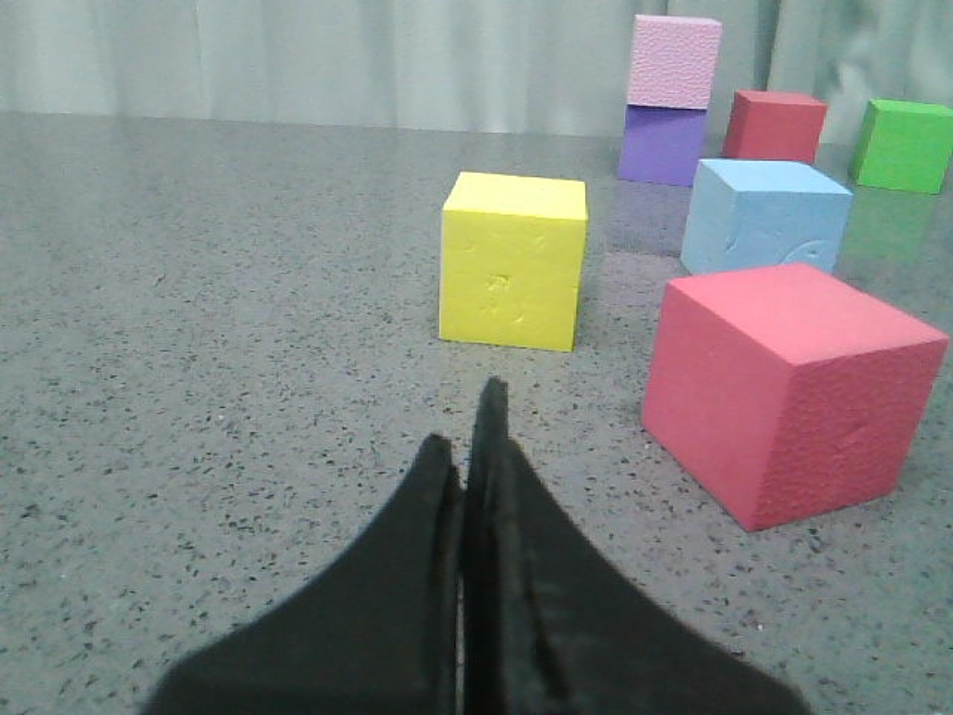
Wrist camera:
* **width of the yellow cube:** 59 millimetres
